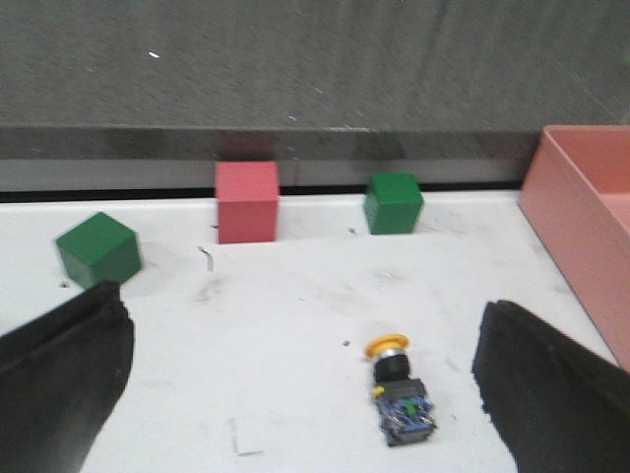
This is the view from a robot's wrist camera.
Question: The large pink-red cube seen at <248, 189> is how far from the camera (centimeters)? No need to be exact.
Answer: That's 46 cm.

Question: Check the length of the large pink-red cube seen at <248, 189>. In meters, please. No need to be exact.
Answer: Around 0.08 m long.

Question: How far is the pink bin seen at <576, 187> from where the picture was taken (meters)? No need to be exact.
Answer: About 0.47 m.

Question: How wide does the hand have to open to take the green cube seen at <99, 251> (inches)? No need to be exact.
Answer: Approximately 3 in.

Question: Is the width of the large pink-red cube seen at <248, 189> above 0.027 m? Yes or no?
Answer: yes

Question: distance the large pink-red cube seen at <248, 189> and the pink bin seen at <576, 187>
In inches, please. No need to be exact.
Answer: Somewhere around 12 in.

